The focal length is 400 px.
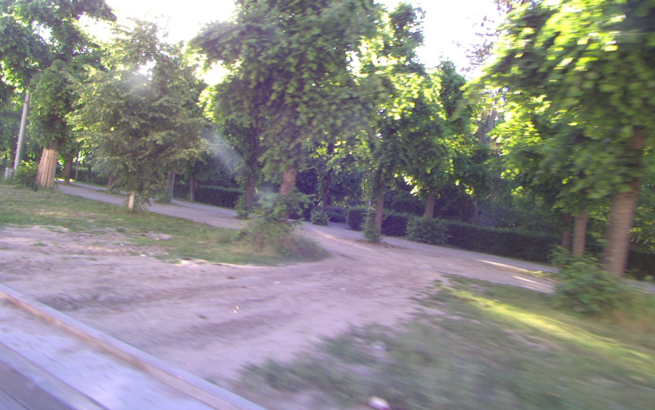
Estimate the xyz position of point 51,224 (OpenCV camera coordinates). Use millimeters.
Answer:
(-6698, 470, 9523)

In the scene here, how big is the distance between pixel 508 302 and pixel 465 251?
14.5m

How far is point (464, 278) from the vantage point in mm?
10238

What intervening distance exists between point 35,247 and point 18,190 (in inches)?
561

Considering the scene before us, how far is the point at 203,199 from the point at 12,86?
23.2 metres

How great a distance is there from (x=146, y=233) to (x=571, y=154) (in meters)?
10.4

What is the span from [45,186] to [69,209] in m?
6.82

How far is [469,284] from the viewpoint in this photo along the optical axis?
9.56 metres

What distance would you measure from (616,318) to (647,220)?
18920 millimetres

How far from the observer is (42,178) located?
18.2 meters

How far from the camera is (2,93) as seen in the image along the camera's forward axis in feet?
69.8

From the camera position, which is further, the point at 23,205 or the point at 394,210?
the point at 394,210

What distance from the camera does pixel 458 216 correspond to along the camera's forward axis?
96.8ft

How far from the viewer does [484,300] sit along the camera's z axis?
7741mm

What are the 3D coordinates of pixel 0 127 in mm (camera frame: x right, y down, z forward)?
(-18101, -4142, 21546)

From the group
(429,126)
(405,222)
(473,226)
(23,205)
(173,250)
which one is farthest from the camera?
(405,222)

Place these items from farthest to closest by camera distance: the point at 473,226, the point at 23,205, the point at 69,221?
the point at 473,226, the point at 23,205, the point at 69,221

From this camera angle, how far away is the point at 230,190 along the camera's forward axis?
38.0 meters

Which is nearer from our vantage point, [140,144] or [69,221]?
[69,221]

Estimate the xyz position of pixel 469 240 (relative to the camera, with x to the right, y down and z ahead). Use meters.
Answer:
(9.18, 2.18, 26.38)

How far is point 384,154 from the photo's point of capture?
14.8m

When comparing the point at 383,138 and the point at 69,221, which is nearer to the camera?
the point at 69,221

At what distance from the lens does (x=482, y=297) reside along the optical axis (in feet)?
26.3
